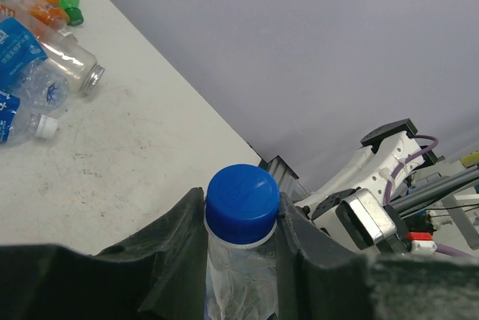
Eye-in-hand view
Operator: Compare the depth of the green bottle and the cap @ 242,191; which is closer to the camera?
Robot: the cap
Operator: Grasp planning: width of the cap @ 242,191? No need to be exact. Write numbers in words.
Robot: three centimetres
